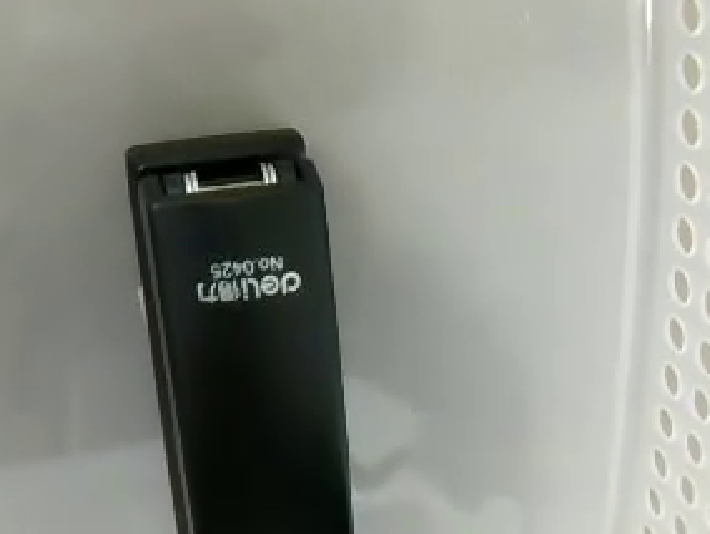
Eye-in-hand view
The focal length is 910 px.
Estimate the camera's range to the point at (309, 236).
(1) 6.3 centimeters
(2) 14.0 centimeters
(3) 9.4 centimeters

(2) 14.0 centimeters

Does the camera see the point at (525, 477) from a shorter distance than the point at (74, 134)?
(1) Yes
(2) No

(2) No

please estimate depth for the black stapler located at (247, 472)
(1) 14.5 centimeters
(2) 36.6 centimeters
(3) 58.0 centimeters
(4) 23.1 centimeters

(1) 14.5 centimeters

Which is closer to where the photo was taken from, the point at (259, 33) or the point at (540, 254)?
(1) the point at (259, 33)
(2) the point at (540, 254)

(1) the point at (259, 33)

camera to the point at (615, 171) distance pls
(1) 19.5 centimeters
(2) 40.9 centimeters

(1) 19.5 centimeters

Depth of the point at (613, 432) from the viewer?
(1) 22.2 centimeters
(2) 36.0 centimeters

(1) 22.2 centimeters

